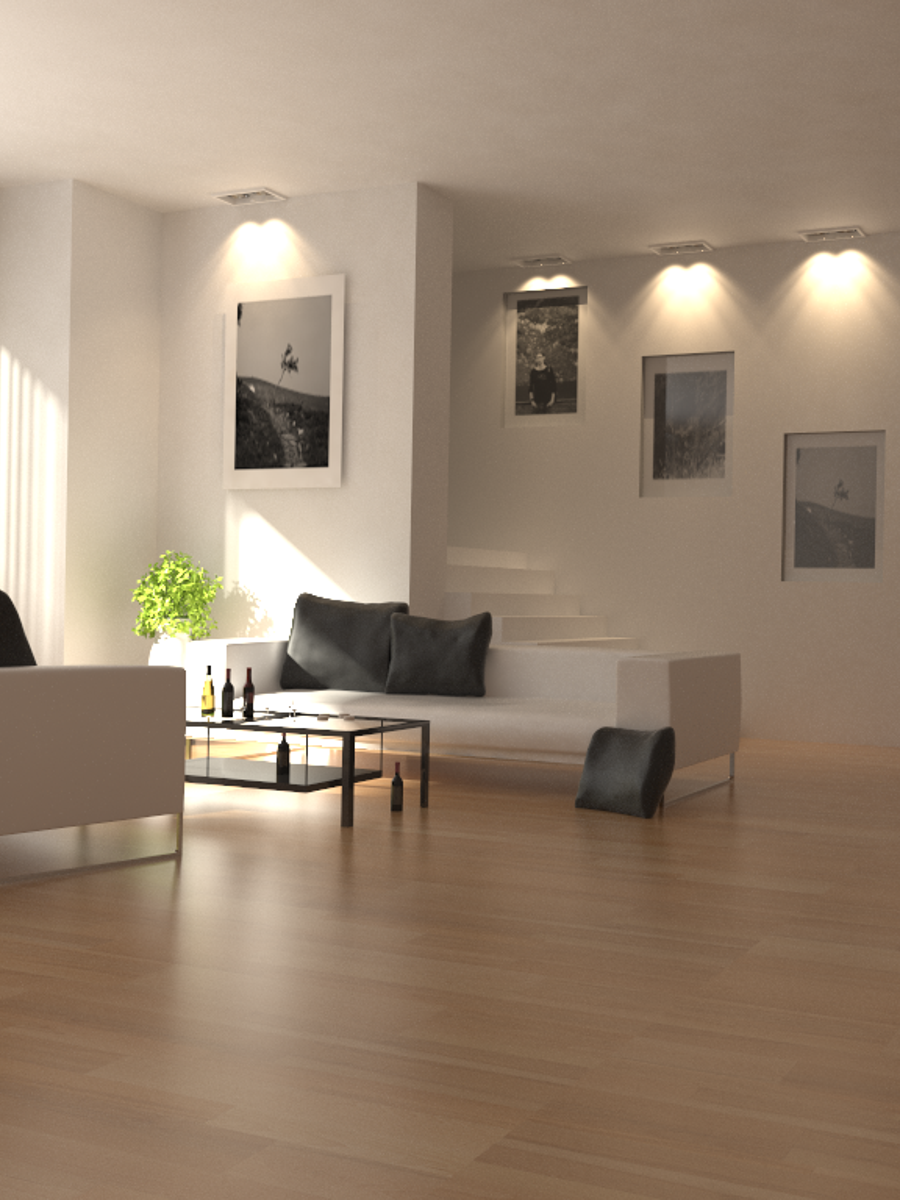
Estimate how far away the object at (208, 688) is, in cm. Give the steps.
Edge pixels: (207, 665), (207, 717)
True size ≈ 25.7 cm
Apparent size = 717 − 665 = 52 px
Focal length ≈ 1390 px
Depth = focal length × true size ÷ apparent size = 1390 × 25.7 ÷ 52 = 687.0 cm
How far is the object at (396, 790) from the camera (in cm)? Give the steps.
Edge pixels: (397, 761), (395, 813)
True size ≈ 24.8 cm
Apparent size = √((397 − 395)² + (813 − 761)²) = 52 px
Depth = focal length × true size ÷ apparent size = 1390 × 24.8 ÷ 52 = 662.9 cm
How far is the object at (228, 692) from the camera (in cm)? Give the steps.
Edge pixels: (228, 667), (228, 718)
True size ≈ 24.5 cm
Apparent size = 718 − 667 = 51 px
Depth = focal length × true size ÷ apparent size = 1390 × 24.5 ÷ 51 = 667.7 cm
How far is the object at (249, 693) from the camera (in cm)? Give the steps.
Edge pixels: (250, 667), (247, 720)
True size ≈ 25.9 cm
Apparent size = √((250 − 247)² + (720 − 667)²) = 53 px
Depth = focal length × true size ÷ apparent size = 1390 × 25.9 ÷ 53 = 679.3 cm
